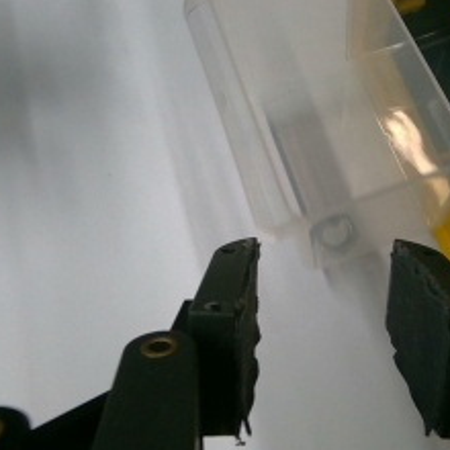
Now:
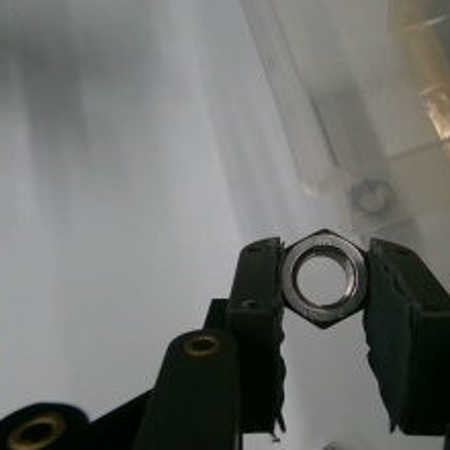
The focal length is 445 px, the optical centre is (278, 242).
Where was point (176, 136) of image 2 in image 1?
[132, 162]
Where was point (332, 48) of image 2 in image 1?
[291, 71]
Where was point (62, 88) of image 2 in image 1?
[8, 111]
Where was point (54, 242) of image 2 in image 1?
[0, 277]
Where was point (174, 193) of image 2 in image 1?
[130, 223]
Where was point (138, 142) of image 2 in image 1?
[90, 168]
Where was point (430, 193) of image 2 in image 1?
[392, 225]
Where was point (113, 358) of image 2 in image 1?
[65, 402]
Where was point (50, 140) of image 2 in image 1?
out of view
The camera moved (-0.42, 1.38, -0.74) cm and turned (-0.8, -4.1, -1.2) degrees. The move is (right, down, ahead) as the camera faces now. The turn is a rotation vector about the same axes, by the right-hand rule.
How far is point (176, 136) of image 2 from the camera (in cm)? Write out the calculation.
In image 1: (132, 162)
Lens distortion: small
With the camera's turn undone = (132, 162) rotated by (0.8, 4.1, 1.2) degrees = (168, 155)
Shift in y = 155 - 136 = 19 px
Pixels from centre = 155 - 242 = -87 px
Depth = (focal length * move down - pixels from centre * move ahead) / shift = (445 * 1.38 - (-87) * (-0.74)) / 19 = (614.1 - 64.38) / 19 = 549.72 / 19 = 28.9 cm
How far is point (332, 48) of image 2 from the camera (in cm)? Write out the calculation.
In image 1: (291, 71)
Lens distortion: small
With the camera's turn undone = (291, 71) rotated by (0.8, 4.1, 1.2) degrees = (327, 64)
Shift in y = 64 - 48 = 16 px
Pixels from centre = 64 - 242 = -178 px
Depth = (focal length * move down - pixels from centre * move ahead) / shift = (445 * 1.38 - (-178) * (-0.74)) / 16 = (614.1 - 131.72) / 16 = 482.38 / 16 = 30.1 cm
